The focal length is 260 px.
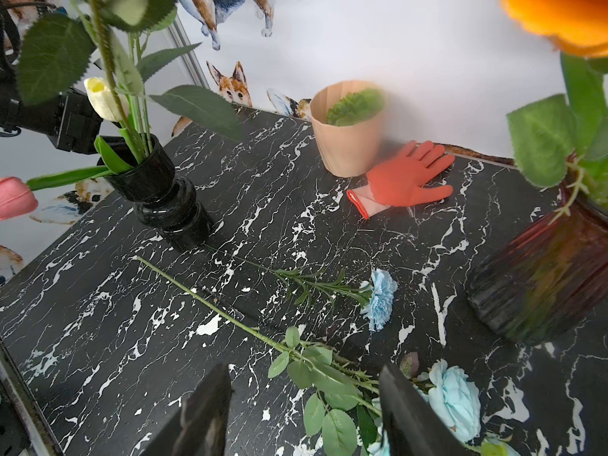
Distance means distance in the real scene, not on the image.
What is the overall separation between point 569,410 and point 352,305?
0.250m

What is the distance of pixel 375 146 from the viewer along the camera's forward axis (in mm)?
451

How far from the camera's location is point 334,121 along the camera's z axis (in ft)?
1.521

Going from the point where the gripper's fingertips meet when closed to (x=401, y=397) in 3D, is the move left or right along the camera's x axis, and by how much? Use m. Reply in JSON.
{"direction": "right", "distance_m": 0.027}

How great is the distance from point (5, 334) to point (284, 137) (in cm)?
64.4

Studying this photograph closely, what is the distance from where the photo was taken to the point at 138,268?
48.5 centimetres

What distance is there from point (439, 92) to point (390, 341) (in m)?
0.415

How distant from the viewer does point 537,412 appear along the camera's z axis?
0.273m

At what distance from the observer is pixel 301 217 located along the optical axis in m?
0.478

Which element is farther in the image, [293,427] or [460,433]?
[293,427]

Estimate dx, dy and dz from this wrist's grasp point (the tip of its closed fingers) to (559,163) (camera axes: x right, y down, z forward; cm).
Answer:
(13.9, -8.4, 4.5)

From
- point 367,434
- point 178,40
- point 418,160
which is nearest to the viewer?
point 367,434

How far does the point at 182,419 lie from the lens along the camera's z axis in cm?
6.4

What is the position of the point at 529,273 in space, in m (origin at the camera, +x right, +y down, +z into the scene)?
(0.216, 0.041, 0.243)

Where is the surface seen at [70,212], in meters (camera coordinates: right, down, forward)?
(-0.594, -0.037, 0.650)

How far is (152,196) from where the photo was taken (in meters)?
0.388

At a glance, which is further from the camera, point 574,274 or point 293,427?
point 293,427

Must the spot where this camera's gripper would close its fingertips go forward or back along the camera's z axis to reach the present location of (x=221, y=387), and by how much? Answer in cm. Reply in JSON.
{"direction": "back", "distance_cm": 1.7}

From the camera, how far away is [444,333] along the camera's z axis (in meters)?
0.331

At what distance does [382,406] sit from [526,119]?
0.139 m

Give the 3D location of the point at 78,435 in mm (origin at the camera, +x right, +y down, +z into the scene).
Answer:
(-309, 265, 346)

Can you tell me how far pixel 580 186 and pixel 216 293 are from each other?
1.423 ft

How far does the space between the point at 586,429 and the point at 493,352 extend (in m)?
0.093

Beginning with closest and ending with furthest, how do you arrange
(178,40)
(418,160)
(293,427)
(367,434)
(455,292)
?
(367,434)
(293,427)
(455,292)
(418,160)
(178,40)

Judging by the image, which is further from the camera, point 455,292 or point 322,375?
point 455,292

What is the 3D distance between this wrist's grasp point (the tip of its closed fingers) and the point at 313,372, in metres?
0.225

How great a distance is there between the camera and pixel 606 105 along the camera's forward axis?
6.17 inches
